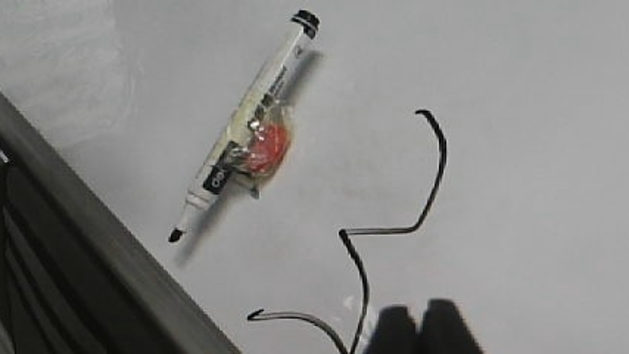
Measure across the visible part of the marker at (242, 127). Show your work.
Actual span ≈ 13.9 cm
Opposite edges: (176, 241), (310, 12)
Apparent span = sqrt((310 - 176)^2 + (241 - 12)^2) = 265 px
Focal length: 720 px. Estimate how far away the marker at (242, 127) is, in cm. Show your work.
Depth = focal length * actual span / apparent span = 720 * 13.9 / 265 = 37.8 cm
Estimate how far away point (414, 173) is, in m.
0.33
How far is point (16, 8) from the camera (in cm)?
61.0
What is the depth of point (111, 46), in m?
0.51
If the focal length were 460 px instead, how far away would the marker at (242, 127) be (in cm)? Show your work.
Depth = focal length * actual span / apparent span = 460 * 13.9 / 265 = 24.1 cm
